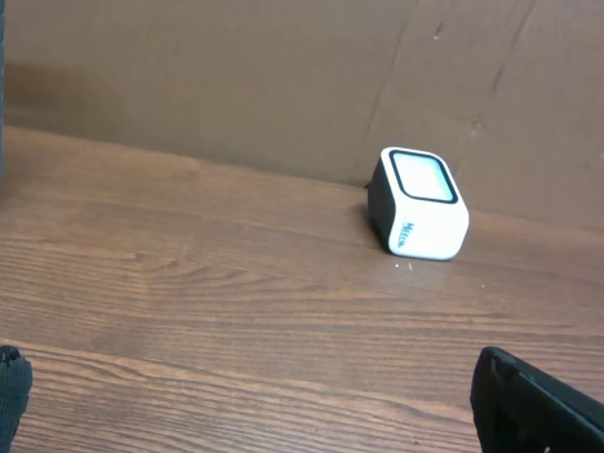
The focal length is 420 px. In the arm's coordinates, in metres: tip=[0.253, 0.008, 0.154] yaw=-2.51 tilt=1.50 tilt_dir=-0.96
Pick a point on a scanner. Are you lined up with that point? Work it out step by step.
Scanner: pixel (418, 204)
Where the gripper would land, going straight down: below the image
Error right in the image ≈ 0.215 m
Error up in the image ≈ 0.343 m
Image right, in the arm's axes = (cos(yaw), sin(yaw)) = (cos(-2.51), sin(-2.51)) = (-0.807, -0.590)
Image up, in the arm's axes = (-sin(yaw), cos(yaw)) = (0.590, -0.807)
Move = error right · image right + error up · image up = 0.215 · (-0.807, -0.590) + 0.343 · (0.590, -0.807) = (0.029, -0.404) m
Target = tip + move = (0.253, 0.008) + (0.029, -0.404) = (0.282, -0.396) m
Length of the move = √(0.029² + (-0.404)²) = 0.405 m
Lined up (within 0.02 m)? 0.405 ≥ 0.02, so no
